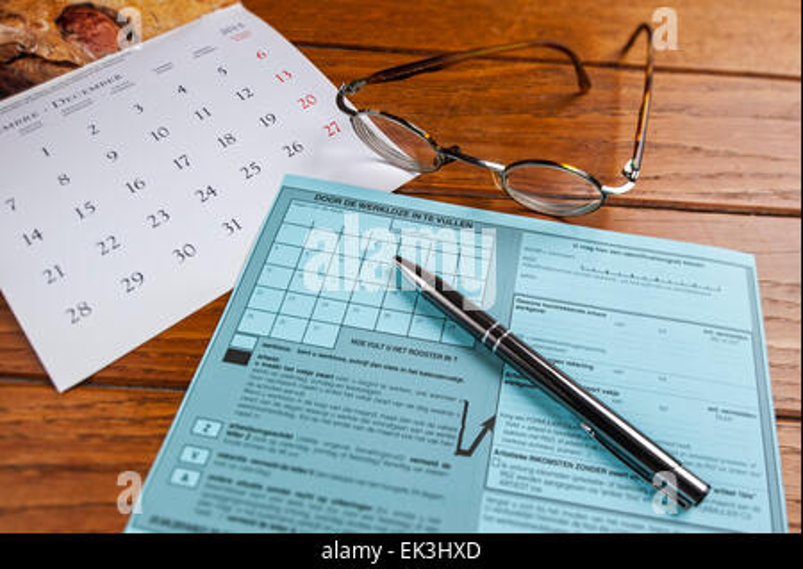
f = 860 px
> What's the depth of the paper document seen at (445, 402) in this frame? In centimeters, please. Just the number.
29.2
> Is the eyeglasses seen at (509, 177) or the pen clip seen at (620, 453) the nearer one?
pen clip
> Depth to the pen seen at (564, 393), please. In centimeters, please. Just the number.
28.9
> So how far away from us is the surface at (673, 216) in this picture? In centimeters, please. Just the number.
33.6
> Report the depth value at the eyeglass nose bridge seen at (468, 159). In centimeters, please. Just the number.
33.9
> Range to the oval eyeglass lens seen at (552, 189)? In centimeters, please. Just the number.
33.1
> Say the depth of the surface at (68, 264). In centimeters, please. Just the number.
30.8
